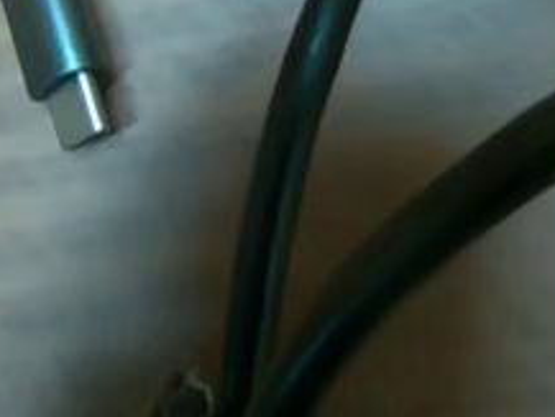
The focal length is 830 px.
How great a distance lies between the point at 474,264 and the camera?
103 millimetres

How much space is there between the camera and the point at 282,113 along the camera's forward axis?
102 mm

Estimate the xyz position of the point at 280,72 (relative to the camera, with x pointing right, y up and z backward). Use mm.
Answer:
(0, 17, -102)

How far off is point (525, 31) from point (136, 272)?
0.185 feet

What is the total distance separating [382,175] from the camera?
4.04 inches

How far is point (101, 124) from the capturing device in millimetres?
103

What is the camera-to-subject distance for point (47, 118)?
0.342 ft

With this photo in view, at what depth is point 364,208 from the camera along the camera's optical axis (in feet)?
0.338

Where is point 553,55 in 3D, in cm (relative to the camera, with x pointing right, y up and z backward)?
(3.3, 1.9, -10.0)

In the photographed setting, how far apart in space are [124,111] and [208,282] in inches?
0.94

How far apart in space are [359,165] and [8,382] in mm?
52

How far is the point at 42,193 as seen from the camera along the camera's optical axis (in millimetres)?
105

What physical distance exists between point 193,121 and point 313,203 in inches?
0.71

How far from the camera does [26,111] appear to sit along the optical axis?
104 millimetres

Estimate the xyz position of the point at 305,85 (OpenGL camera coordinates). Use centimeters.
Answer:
(0.3, 1.5, -10.2)

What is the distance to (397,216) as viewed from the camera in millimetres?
100
